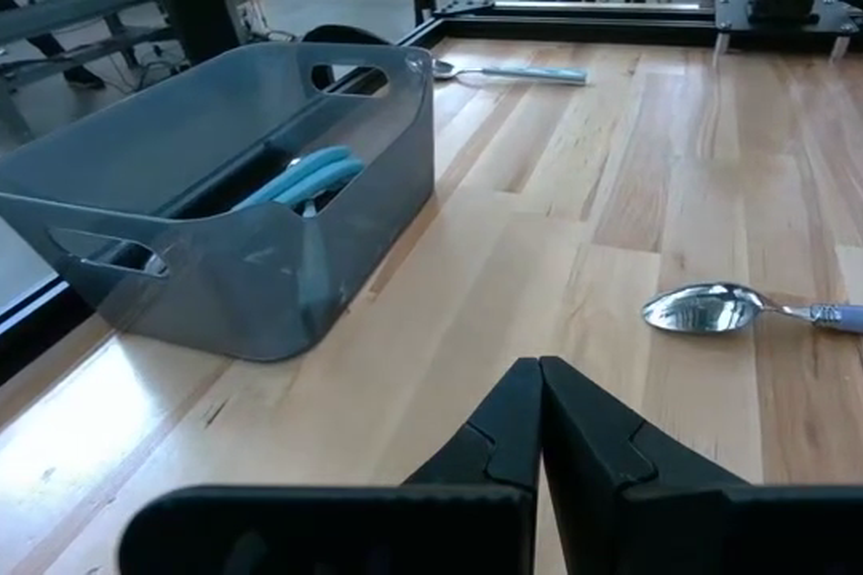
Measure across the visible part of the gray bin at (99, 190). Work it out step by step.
Actual size: about 19.3 cm
Edge pixels: (76, 289), (431, 125)
Size in the image = sqrt((431 - 76)^2 + (289 - 125)^2) = 391 px
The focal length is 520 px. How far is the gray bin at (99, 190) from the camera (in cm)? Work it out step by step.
Distance = focal length * actual size / size in the image = 520 * 19.3 / 391 = 25.7 cm
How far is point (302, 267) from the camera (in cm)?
21.8
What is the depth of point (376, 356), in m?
0.23
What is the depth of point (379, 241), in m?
0.28
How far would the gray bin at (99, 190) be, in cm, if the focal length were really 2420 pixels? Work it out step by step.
Distance = focal length * actual size / size in the image = 2420 * 19.3 / 391 = 119.5 cm
